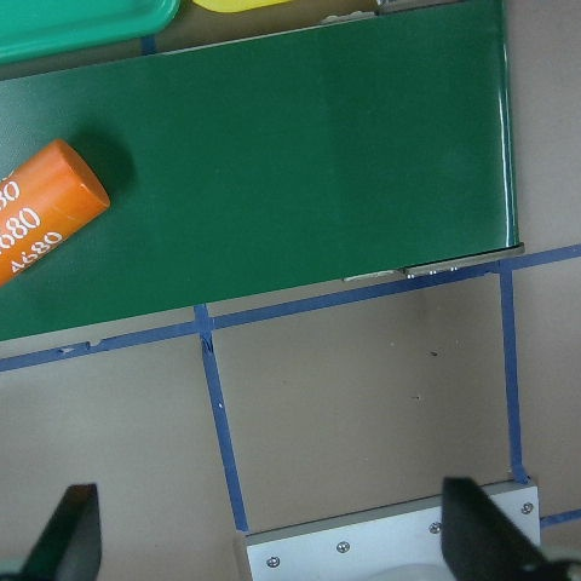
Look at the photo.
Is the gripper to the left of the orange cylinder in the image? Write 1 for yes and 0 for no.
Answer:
0
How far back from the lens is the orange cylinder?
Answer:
Approximately 308 mm.
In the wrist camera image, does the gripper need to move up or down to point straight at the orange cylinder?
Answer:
It has to go up to point at the orange cylinder.
